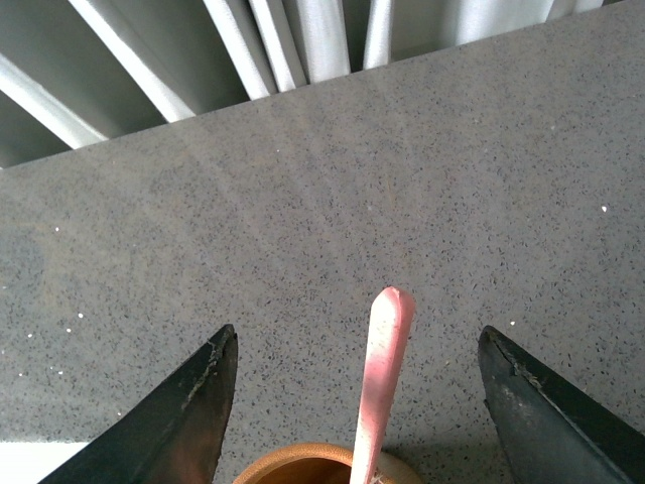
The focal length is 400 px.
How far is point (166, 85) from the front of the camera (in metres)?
0.403

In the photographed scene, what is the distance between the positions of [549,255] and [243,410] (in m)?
0.242

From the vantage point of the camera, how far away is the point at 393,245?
0.314 m

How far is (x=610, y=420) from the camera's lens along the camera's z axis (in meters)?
0.068

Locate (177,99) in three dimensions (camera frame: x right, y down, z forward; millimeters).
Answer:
(-153, -155, 421)

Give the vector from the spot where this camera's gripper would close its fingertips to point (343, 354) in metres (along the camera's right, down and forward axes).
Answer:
(0.007, 0.054, 0.183)

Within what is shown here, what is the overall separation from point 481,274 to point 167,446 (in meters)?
0.263

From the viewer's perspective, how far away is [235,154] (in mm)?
402

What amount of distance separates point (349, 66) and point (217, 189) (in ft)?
0.645

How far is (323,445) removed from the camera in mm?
141

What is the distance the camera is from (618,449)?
62 millimetres

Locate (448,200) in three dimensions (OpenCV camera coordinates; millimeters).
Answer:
(101, -37, 321)

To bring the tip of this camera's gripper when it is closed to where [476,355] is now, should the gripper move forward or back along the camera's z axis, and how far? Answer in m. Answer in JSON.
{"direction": "forward", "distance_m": 0.163}

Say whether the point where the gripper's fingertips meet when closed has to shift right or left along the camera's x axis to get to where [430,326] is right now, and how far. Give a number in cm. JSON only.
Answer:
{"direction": "right", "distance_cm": 6.7}

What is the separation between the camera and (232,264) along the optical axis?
342 mm

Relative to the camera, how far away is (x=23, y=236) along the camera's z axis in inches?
16.60

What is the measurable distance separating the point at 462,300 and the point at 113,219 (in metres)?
0.338

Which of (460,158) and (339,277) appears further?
(460,158)

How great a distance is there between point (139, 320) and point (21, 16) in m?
0.293

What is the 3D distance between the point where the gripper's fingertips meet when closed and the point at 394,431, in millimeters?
184

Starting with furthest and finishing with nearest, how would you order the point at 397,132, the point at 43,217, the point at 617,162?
the point at 43,217
the point at 397,132
the point at 617,162

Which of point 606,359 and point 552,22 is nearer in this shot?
point 606,359

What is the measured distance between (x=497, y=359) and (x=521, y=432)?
0.58 inches

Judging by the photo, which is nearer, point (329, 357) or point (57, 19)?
point (329, 357)

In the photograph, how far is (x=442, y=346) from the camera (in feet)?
0.887

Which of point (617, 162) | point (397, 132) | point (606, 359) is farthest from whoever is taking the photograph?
point (397, 132)

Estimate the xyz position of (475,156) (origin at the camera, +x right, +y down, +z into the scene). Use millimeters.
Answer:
(128, -75, 334)
